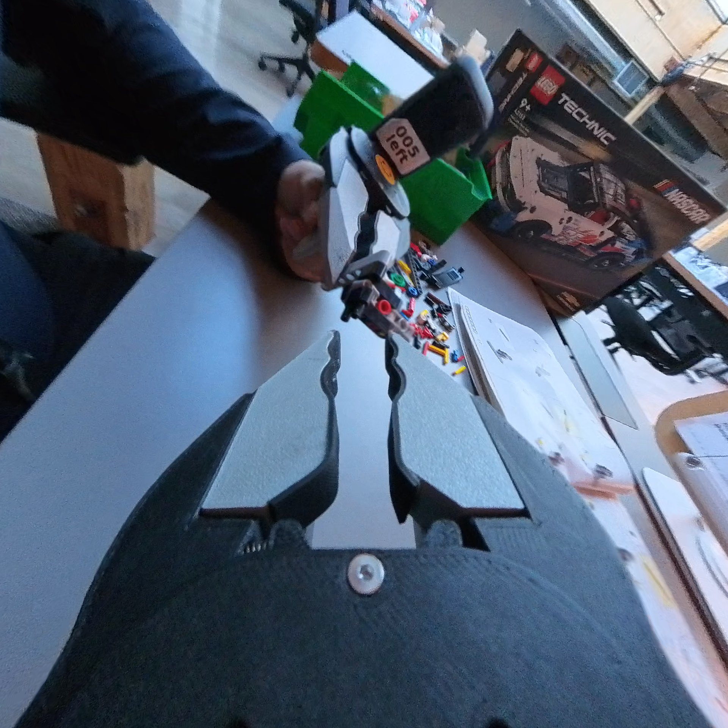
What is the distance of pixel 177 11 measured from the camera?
2.44m

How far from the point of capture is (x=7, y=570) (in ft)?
0.40

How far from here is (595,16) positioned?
15.509 feet

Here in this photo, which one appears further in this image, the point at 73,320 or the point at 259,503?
the point at 73,320

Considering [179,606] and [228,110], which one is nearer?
[179,606]

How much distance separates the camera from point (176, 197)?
1.27m

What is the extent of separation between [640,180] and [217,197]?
2.195ft

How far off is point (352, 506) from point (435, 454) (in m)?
0.15

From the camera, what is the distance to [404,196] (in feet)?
0.87

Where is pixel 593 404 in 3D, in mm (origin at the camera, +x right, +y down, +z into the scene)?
(359, 64, 477)

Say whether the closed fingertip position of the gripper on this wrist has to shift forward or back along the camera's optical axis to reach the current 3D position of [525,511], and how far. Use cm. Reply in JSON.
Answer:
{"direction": "back", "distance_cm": 8.9}

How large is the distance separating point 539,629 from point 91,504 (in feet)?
0.61

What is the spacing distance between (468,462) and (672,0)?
29.053 ft

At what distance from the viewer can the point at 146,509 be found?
0.205 ft

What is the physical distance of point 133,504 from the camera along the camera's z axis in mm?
152

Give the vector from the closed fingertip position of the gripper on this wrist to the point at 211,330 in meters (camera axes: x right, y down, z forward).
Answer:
(-0.113, -0.011, 0.074)

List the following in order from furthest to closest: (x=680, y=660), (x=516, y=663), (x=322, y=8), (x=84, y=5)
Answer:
(x=322, y=8) → (x=680, y=660) → (x=84, y=5) → (x=516, y=663)

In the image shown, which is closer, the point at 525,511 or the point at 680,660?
the point at 525,511

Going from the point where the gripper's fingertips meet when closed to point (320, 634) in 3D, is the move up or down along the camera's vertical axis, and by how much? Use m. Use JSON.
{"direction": "down", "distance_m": 0.052}

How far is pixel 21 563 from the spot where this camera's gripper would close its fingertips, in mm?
172

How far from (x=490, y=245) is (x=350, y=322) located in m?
0.51

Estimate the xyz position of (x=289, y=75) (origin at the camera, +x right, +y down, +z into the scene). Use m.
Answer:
(-0.702, -2.704, 2.865)

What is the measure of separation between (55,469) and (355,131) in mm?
274

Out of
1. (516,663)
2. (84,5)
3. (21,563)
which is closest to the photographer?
(516,663)

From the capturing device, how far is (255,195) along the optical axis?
0.956 ft

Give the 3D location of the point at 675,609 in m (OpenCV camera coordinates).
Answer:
(0.297, 0.234, 0.292)

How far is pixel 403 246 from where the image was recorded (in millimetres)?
238
